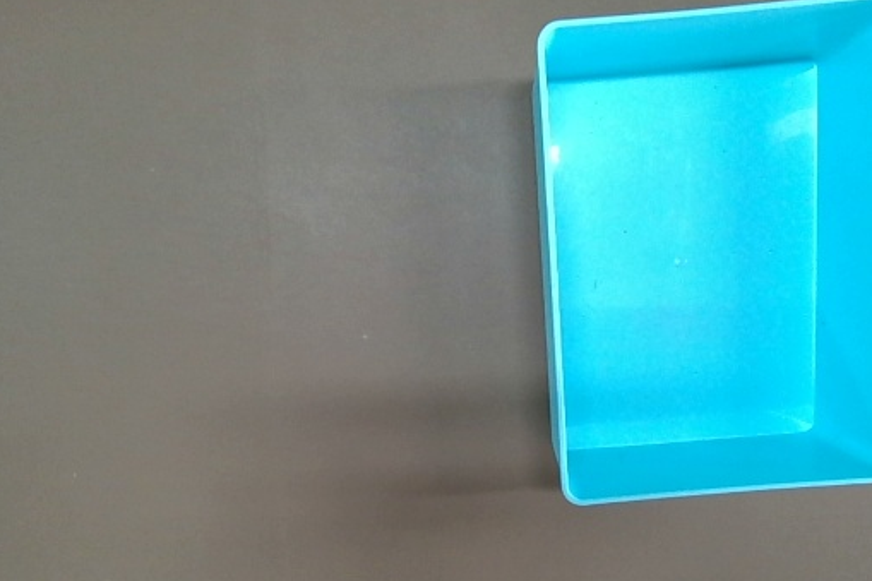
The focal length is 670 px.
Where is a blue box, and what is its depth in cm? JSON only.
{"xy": [727, 151], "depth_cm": 52.2}
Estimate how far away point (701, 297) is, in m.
0.540
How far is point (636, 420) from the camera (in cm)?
55.7
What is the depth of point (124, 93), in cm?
52.2
